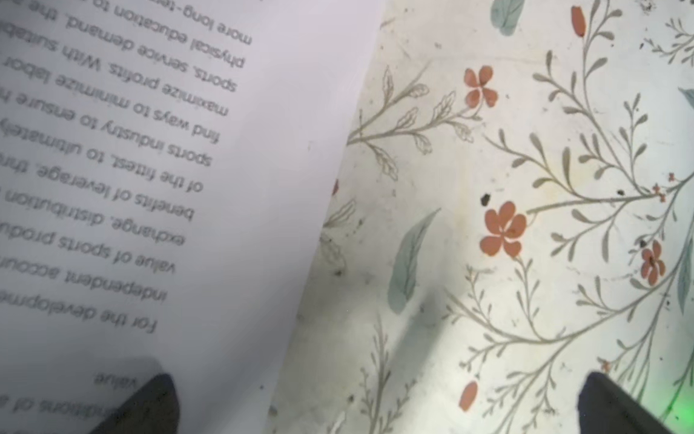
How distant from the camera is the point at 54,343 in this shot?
0.322 ft

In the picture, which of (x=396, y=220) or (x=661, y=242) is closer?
(x=396, y=220)

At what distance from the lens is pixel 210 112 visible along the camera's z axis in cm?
10.5

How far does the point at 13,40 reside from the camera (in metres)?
0.091

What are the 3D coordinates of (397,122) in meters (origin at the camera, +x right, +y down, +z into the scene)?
(0.016, -0.027, 0.122)

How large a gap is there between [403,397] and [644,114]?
0.142 m

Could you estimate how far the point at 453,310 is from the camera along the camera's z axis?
13.2 cm

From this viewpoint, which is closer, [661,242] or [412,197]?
[412,197]

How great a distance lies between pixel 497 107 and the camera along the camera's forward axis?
133mm

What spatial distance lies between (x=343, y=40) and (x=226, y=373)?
0.089m

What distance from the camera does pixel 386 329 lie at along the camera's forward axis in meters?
0.125

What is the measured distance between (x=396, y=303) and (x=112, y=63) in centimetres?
9.5

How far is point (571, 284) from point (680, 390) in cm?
7.7

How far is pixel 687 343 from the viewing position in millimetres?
172

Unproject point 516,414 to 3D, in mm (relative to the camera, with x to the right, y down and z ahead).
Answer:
(58, 62, 142)

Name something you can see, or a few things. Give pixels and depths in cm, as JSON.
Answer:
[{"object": "paper", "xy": [46, 116], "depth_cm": 9.4}]

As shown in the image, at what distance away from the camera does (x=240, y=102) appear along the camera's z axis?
0.350 ft

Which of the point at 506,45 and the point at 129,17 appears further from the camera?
the point at 506,45
